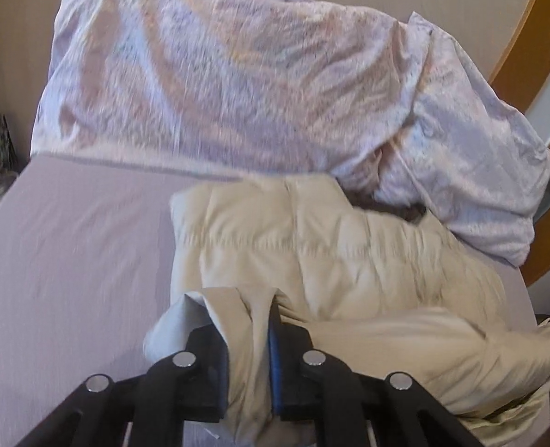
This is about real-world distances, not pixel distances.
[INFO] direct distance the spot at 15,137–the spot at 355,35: 87.8 cm.
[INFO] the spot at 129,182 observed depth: 34.9 cm.
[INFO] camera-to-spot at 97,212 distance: 30.3 cm.
